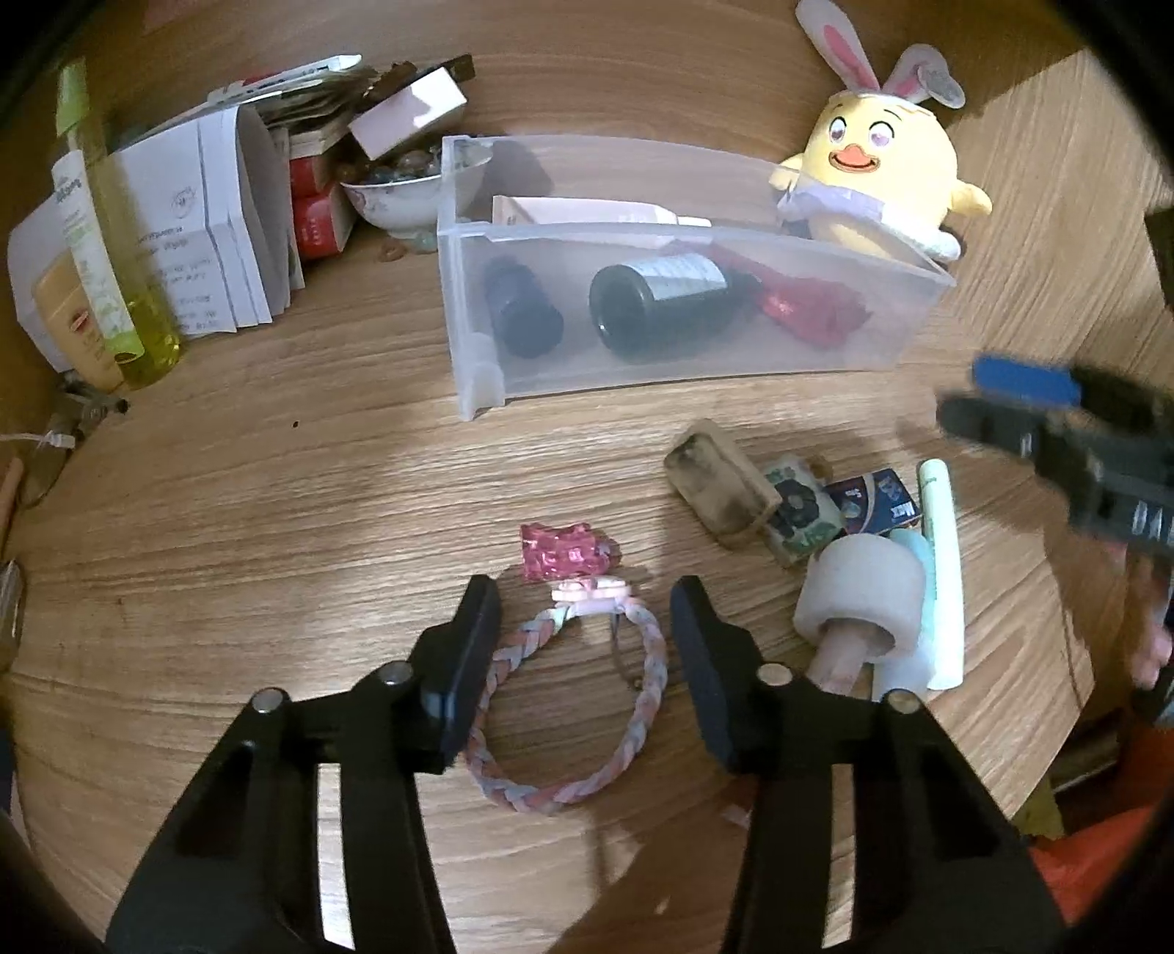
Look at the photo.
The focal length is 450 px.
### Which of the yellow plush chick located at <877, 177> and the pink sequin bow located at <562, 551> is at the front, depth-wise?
the pink sequin bow

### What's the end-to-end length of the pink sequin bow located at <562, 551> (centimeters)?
3.1cm

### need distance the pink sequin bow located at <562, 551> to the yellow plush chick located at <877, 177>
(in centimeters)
36.4cm

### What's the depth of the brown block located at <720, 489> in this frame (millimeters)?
141mm

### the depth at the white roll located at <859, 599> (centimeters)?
10.1cm

